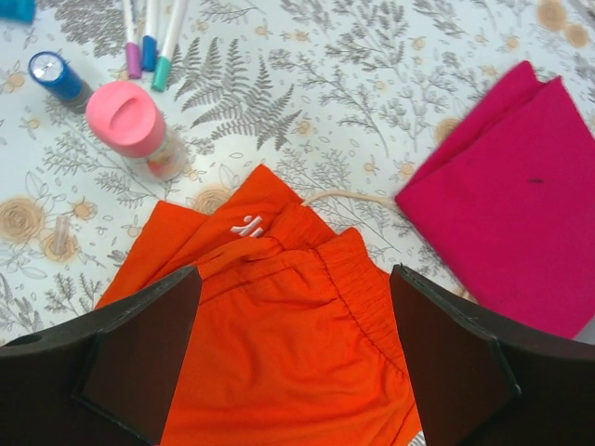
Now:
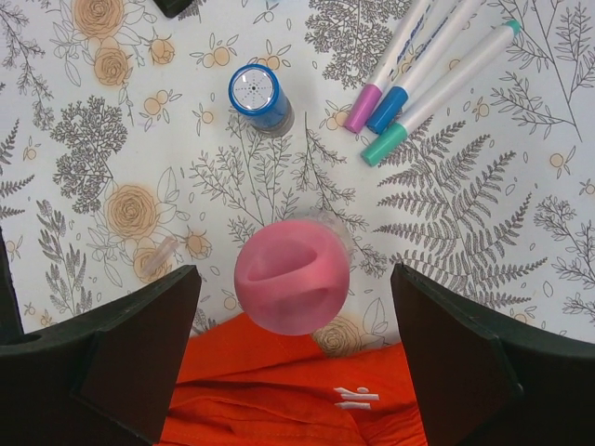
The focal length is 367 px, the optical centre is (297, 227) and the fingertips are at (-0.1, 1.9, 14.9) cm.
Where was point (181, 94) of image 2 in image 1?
[3, 119]
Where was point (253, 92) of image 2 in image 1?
[48, 69]
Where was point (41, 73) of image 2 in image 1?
out of view
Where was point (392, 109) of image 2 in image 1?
[151, 51]
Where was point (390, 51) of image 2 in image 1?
[126, 19]
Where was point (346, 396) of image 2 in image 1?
[243, 232]
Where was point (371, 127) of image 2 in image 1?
[146, 69]
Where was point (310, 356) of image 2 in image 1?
[202, 221]
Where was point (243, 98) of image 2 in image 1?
[43, 75]
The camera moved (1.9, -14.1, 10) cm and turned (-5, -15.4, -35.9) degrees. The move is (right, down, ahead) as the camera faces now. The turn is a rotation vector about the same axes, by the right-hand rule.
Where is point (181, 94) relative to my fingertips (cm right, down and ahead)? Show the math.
Same point in image 1: (3, 119)
Lens distortion: small
Corrected for the turn = (3, 119) rotated by (5, 15.4, 35.9) degrees = (236, -12)
Parallax in y = -12 - 94 = -106 px
Pixels from centre = -12 - 227 = -239 px
Depth = (focal length * move down - pixels from centre * move ahead) / parallax = (367 * (-14.1) - (-239) * 10) / (-106) = (-5174.7 - (-2390)) / (-106) = -2784.7 / (-106) = 26.3 cm
Right of the camera ~ -8.4 cm
Down from the camera ~ -9.6 cm
Offset = (right, down, depth) - fingertips = (-8.4, -9.6, 26.3) - (-0.1, 1.9, 14.9) = (-8.3, -11.5, 11.4) cm
Between the fingers? no
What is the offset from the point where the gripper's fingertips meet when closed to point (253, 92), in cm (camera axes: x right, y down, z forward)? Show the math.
Same point in image 1: (48, 69)
Lens distortion: small
Corrected for the turn = (48, 69) rotated by (5, 15.4, 35.9) degrees = (294, -36)
Parallax in y = -36 - 92 = -128 px
Pixels from centre = -36 - 227 = -263 px
Depth = (focal length * move down - pixels from centre * move ahead) / parallax = (367 * (-14.1) - (-263) * 10) / (-128) = (-5174.7 - (-2630)) / (-128) = -2544.7 / (-128) = 19.9 cm
Right of the camera = (x - centre x) * depth / focal length = (253 - 297) * 19.9 / 367 = -2.4 cm
Down from the camera = (y - centre y) * depth / focal length = (92 - 227) * 19.9 / 367 = -7.3 cm
Offset = (right, down, depth) - fingertips = (-2.4, -7.3, 19.9) - (-0.1, 1.9, 14.9) = (-2.3, -9.2, 5.0) cm
Between the fingers? no
